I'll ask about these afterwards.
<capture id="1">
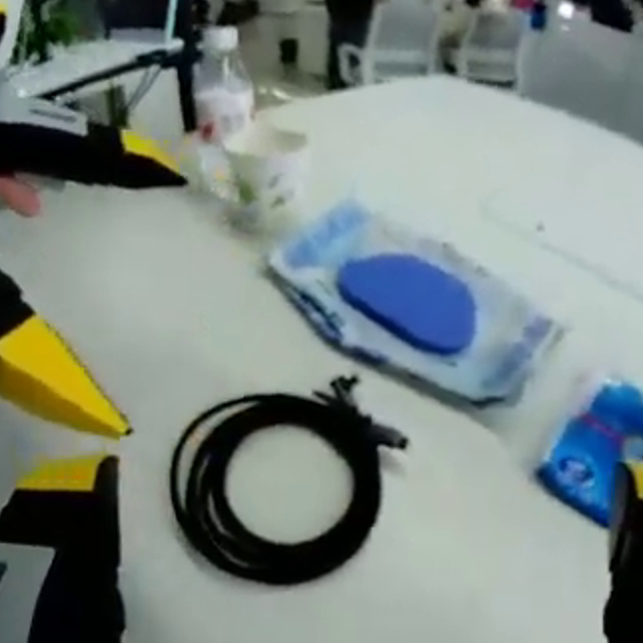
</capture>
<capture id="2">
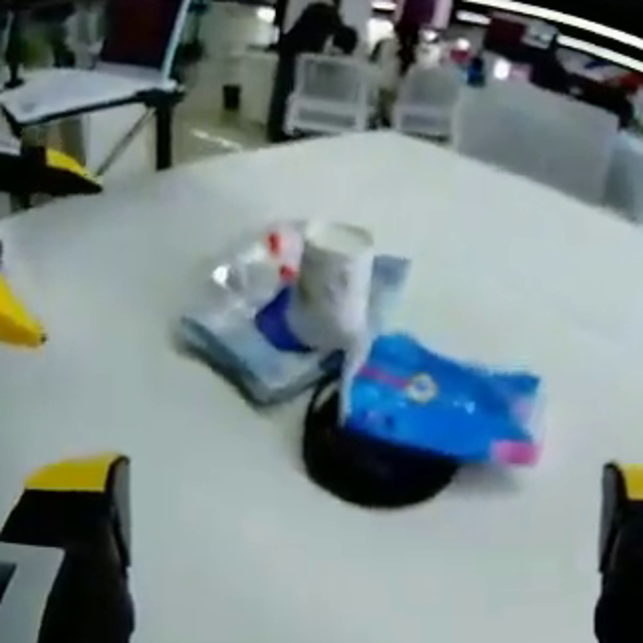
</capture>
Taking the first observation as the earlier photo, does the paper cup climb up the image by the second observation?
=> No.
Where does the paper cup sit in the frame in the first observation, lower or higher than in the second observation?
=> Higher.
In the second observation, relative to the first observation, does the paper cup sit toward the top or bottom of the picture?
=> Bottom.
